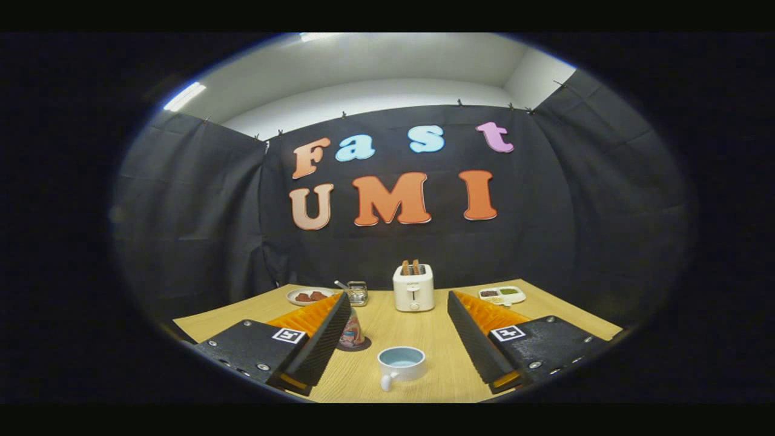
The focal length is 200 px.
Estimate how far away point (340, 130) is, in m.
1.191
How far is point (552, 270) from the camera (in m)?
0.845
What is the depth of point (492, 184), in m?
0.936
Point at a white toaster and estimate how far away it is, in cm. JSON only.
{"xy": [413, 286], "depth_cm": 61.2}
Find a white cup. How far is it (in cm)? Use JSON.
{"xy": [402, 359], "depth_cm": 33.1}
